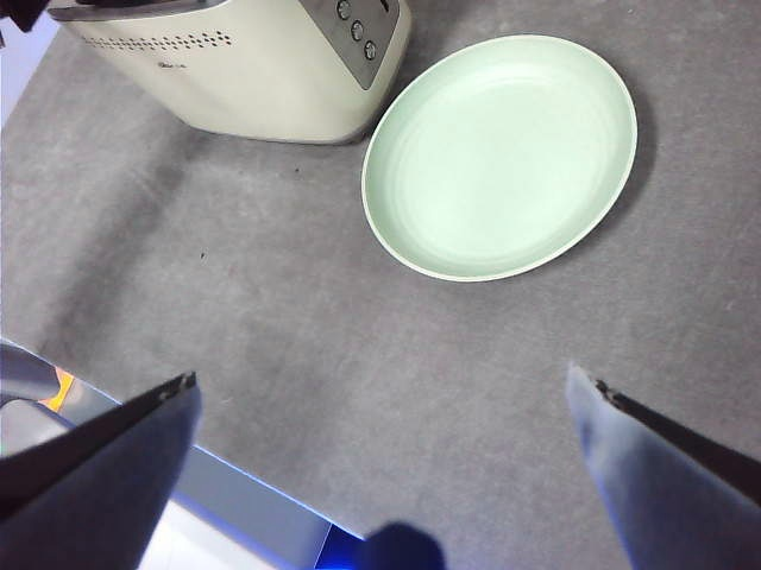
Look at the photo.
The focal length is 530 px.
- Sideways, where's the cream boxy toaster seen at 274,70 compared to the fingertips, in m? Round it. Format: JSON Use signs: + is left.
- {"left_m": 0.08}
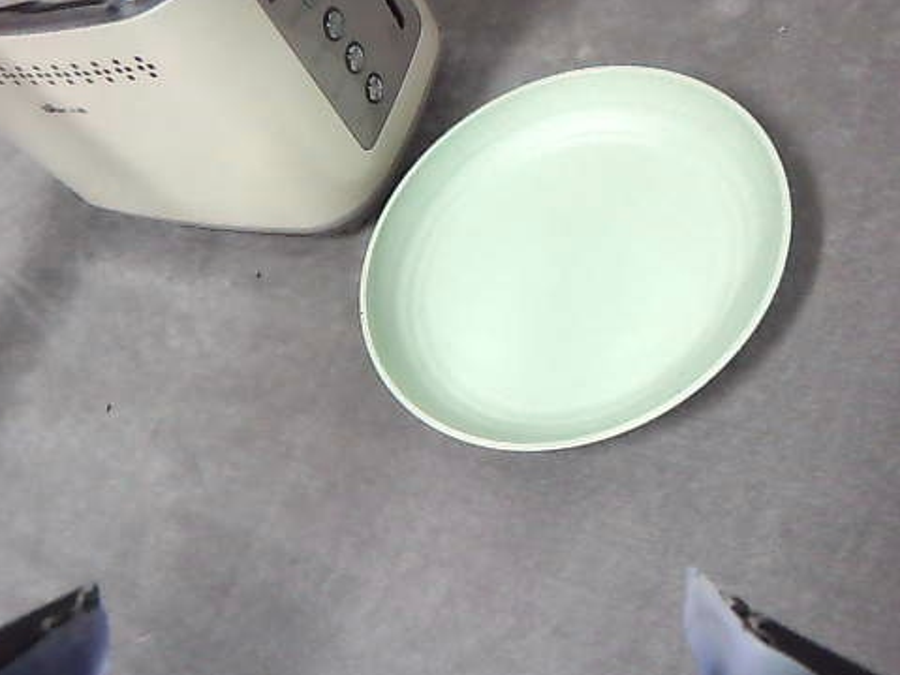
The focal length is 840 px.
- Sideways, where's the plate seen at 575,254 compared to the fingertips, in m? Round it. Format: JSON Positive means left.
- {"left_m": -0.08}
